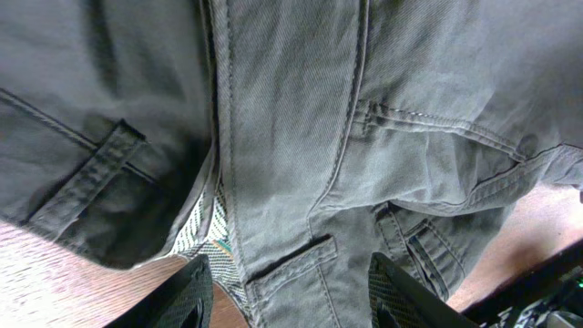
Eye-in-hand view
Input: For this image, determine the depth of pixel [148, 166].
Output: In this image, the depth of pixel [148, 166] is roughly 4.8 in.
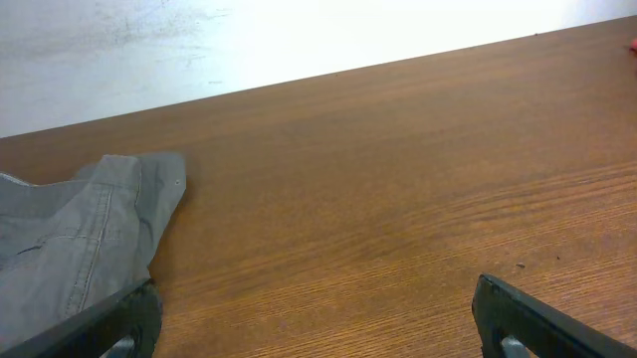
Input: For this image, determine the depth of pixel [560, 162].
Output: In this image, the depth of pixel [560, 162] is roughly 14.0 in.
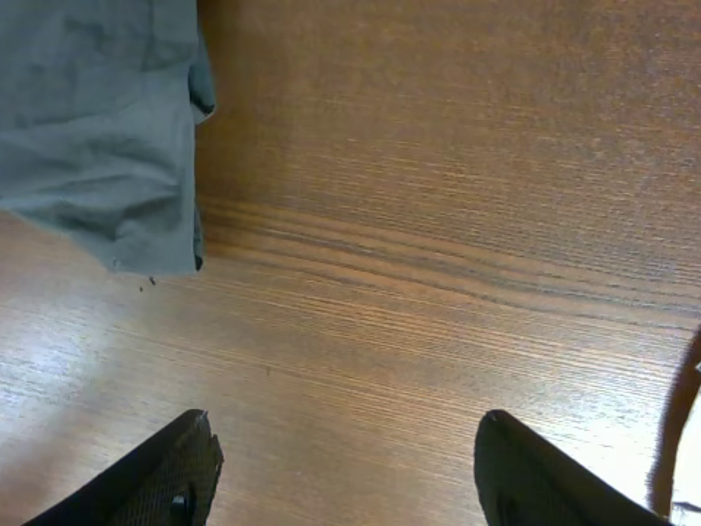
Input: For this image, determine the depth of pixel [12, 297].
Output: In this image, the depth of pixel [12, 297] is roughly 13.8 in.
